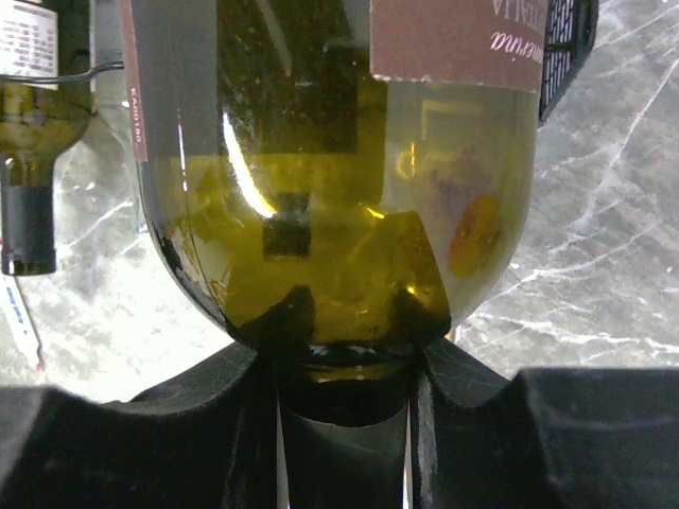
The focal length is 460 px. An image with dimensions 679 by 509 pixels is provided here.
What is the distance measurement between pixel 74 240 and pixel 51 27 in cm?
15.5

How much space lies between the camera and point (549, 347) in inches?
10.97

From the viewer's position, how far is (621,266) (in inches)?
10.31

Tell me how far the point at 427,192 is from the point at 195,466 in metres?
0.048

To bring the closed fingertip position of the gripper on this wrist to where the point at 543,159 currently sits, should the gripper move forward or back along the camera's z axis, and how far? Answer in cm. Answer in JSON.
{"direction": "forward", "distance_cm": 11.8}

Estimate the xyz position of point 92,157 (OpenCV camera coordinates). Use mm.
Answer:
(-184, -73, 356)

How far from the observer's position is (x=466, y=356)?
93mm

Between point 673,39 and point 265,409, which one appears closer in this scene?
point 265,409

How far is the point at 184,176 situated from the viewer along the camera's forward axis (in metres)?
0.072

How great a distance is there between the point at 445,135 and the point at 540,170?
0.234 m

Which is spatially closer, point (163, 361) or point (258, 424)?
point (258, 424)

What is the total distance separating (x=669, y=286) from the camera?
0.839 ft

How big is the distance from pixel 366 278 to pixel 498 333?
0.240 meters

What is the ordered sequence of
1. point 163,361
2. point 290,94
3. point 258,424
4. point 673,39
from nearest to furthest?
point 290,94 < point 258,424 < point 673,39 < point 163,361

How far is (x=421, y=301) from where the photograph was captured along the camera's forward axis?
75mm

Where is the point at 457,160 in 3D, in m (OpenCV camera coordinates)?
(0.017, -0.013, 0.065)

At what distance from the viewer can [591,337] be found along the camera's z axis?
27.1 cm

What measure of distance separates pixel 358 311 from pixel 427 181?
0.024m

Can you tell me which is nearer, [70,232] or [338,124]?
[338,124]

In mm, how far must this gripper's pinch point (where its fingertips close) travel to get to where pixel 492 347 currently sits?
173

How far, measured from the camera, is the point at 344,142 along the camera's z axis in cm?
6.2

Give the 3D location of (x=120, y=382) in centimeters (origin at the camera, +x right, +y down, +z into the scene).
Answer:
(-17.1, 10.0, 37.1)

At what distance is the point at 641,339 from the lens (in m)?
0.263

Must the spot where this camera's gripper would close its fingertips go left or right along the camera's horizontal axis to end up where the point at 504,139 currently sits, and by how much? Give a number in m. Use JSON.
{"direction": "right", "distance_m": 0.020}

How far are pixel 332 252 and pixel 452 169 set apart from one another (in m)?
0.021

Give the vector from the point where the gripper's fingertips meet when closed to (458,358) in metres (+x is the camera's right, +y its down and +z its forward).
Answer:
(0.019, 0.003, -0.058)

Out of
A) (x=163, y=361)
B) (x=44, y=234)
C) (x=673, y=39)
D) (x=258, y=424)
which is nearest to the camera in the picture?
(x=258, y=424)
